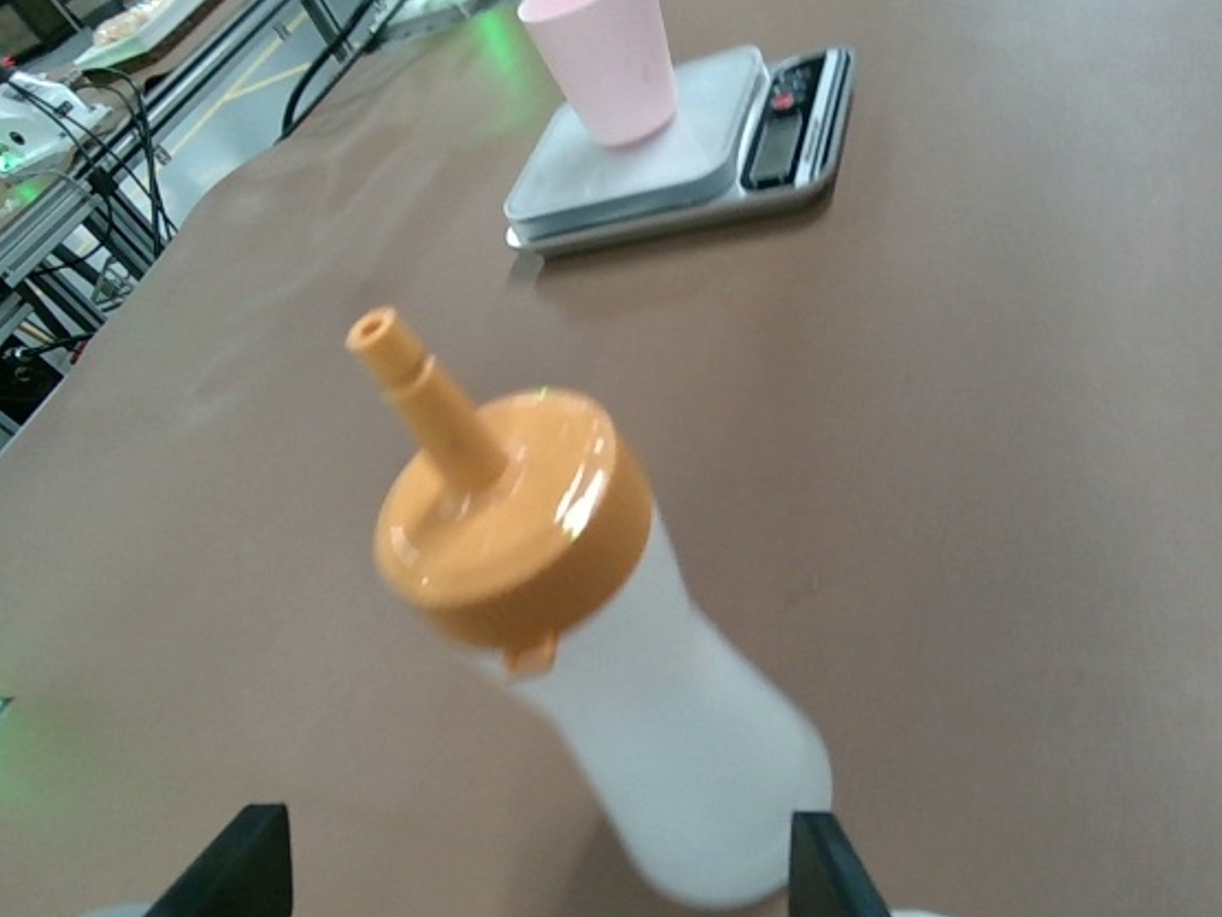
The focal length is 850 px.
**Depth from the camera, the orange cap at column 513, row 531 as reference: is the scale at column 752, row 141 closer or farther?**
farther

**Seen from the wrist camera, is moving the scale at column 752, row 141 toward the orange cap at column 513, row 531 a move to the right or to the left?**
left

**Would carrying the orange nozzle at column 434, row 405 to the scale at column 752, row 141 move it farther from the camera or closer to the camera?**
farther

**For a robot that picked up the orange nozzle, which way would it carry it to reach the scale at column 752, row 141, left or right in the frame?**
right

